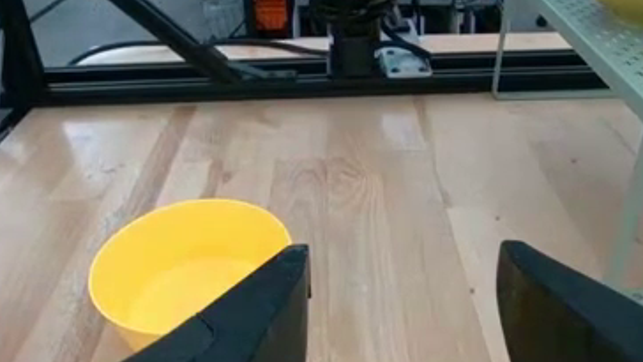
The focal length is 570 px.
point-to-point distance the surface at <486, 135>–the surface at <366, 253>: 21 cm.
point-to-point distance the surface at <341, 274>–the surface at <71, 159>: 30 cm.
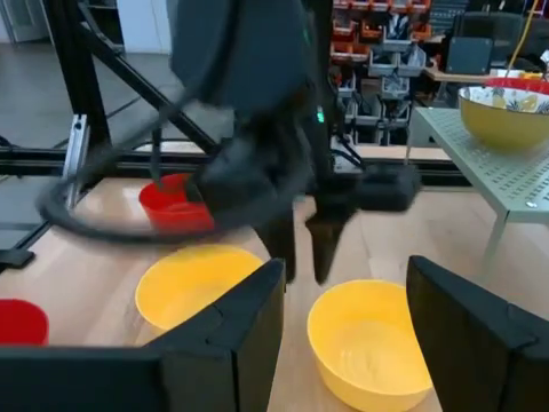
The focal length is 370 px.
point-to-point distance the surface at <201, 317>–the surface at <503, 95>: 48 cm.
point-to-point distance the surface at <16, 88>–the surface at <459, 192>: 462 cm.
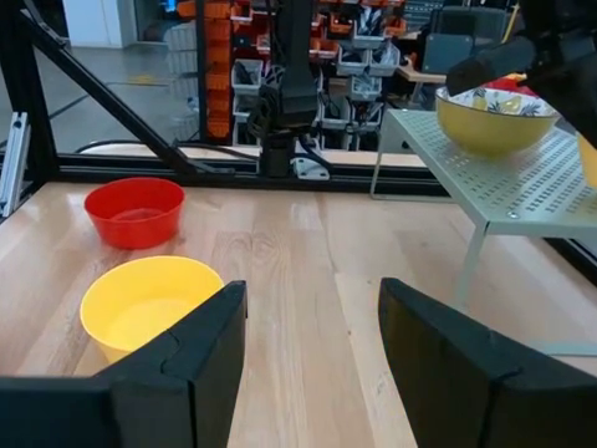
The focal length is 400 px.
point-to-point distance the surface at <377, 113>–the surface at <519, 286>: 186 cm.
point-to-point distance the surface at <29, 41>–the surface at <31, 142>: 14 cm.
